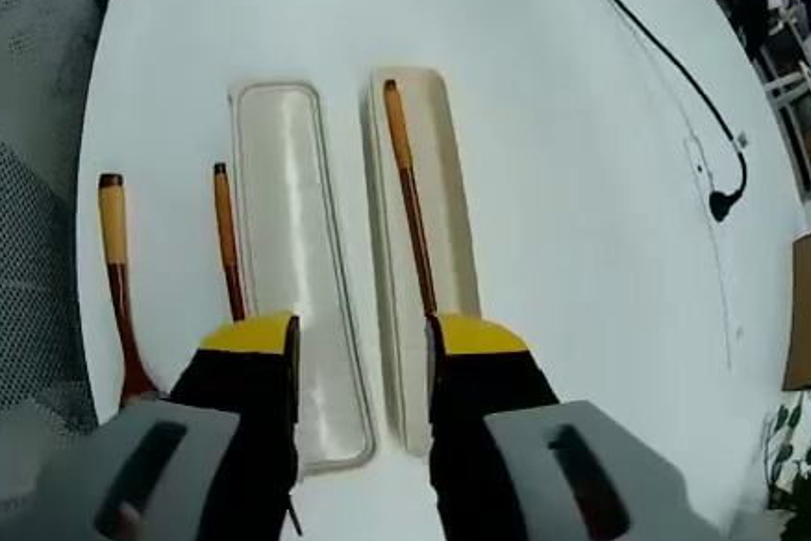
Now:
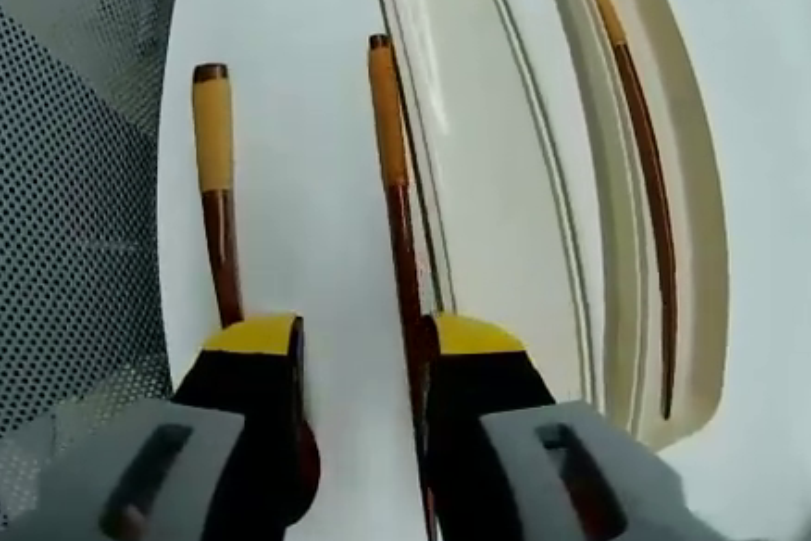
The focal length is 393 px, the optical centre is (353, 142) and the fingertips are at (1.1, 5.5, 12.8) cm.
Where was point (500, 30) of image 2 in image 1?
[314, 163]
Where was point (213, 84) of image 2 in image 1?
[113, 189]
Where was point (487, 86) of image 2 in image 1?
[296, 206]
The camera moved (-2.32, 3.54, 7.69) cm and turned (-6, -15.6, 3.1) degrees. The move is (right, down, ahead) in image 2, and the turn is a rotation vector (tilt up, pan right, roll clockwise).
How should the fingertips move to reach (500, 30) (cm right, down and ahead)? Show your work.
In image 1: (314, 163)
Lens distortion: too large to triangulate
Depth ~ 15.7 cm
Right of the camera ~ 6.4 cm
Down from the camera ~ -4.9 cm
From the fingertips = (right, down, depth) - fingertips = (6.4, -4.9, 15.7) - (1.1, 5.5, 12.8) = (5.3, -10.4, 2.9) cm
Between the fingers? no
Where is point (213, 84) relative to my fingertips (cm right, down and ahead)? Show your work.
In image 1: (113, 189)
Lens distortion: too large to triangulate
Depth ~ 15.2 cm
Right of the camera ~ -5.7 cm
Down from the camera ~ -2.4 cm
From the fingertips = (right, down, depth) - fingertips = (-5.7, -2.4, 15.2) - (1.1, 5.5, 12.8) = (-6.8, -7.9, 2.4) cm
Between the fingers? no
